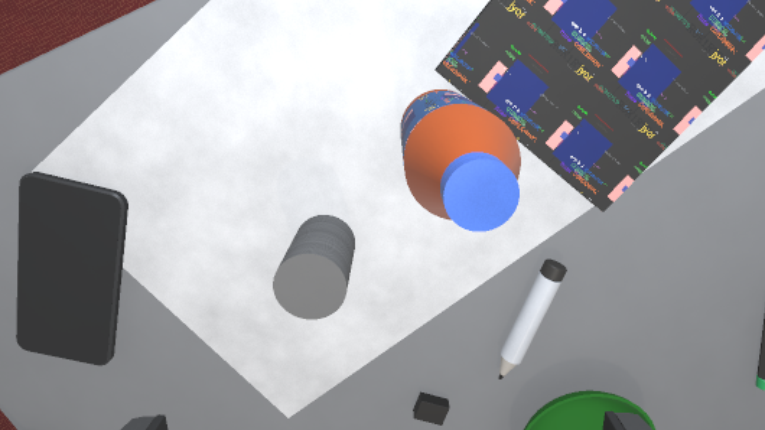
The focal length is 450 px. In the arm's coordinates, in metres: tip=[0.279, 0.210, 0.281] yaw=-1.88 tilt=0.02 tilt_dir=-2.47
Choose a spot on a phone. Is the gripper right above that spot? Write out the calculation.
Phone: at (70, 267)
Where the gripper would land: (389, 173)
Error right in the picture ≈ -0.251 m
Error up in the picture ≈ -0.070 m
Picture right, in the arm's axes = (cos(yaw), sin(yaw)) = (cos(-1.88), sin(-1.88)) = (-0.304, -0.953)
Picture up, in the arm's axes = (-sin(yaw), cos(yaw)) = (0.953, -0.304)
Move = error right * picture right + error up * picture up = -0.251 * (-0.304, -0.953) + (-0.070) * (0.953, -0.304) = (0.010, 0.260) m
New position = tip + move = (0.279, 0.210) + (0.010, 0.260) = (0.289, 0.470) m
Distance to move = sqrt(0.010^2 + 0.260^2) = 0.260 m
Lined up (within 0.02 m)? 0.260 >= 0.02, so no
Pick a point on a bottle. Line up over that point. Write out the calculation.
Bottle: at (471, 176)
Where the gripper would land: (389, 173)
Error right in the picture ≈ 0.033 m
Error up in the picture ≈ 0.041 m
Picture right, in the arm's axes = (cos(yaw), sin(yaw)) = (cos(-1.88), sin(-1.88)) = (-0.304, -0.953)
Picture up, in the arm's axes = (-sin(yaw), cos(yaw)) = (0.953, -0.304)
Move = error right * picture right + error up * picture up = 0.033 * (-0.304, -0.953) + 0.041 * (0.953, -0.304) = (0.029, -0.044) m
New position = tip + move = (0.279, 0.210) + (0.029, -0.044) = (0.308, 0.166) m
Distance to move = sqrt(0.029^2 + (-0.044)^2) = 0.053 m
Lined up before the move (within 0.02 m)? 0.053 >= 0.02, so no
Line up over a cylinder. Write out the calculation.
Cylinder: at (316, 269)
Where the gripper would land: (389, 173)
Error right in the picture ≈ -0.046 m
Error up in the picture ≈ -0.043 m
Picture right, in the arm's axes = (cos(yaw), sin(yaw)) = (cos(-1.88), sin(-1.88)) = (-0.304, -0.953)
Picture up, in the arm's axes = (-sin(yaw), cos(yaw)) = (0.953, -0.304)
Move = error right * picture right + error up * picture up = -0.046 * (-0.304, -0.953) + (-0.043) * (0.953, -0.304) = (-0.027, 0.057) m
New position = tip + move = (0.279, 0.210) + (-0.027, 0.057) = (0.252, 0.267) m
Distance to move = sqrt((-0.027)^2 + 0.057^2) = 0.063 m
Lined up before the move (within 0.02 m)? 0.063 >= 0.02, so no
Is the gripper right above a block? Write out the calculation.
Block: at (430, 409)
Where the gripper would land: (389, 173)
Error right in the picture ≈ 0.033 m
Error up in the picture ≈ -0.211 m
Picture right, in the arm's axes = (cos(yaw), sin(yaw)) = (cos(-1.88), sin(-1.88)) = (-0.304, -0.953)
Picture up, in the arm's axes = (-sin(yaw), cos(yaw)) = (0.953, -0.304)
Move = error right * picture right + error up * picture up = 0.033 * (-0.304, -0.953) + (-0.211) * (0.953, -0.304) = (-0.211, 0.033) m
New position = tip + move = (0.279, 0.210) + (-0.211, 0.033) = (0.068, 0.243) m
Distance to move = sqrt((-0.211)^2 + 0.033^2) = 0.214 m
Lined up (within 0.02 m)? 0.214 >= 0.02, so no
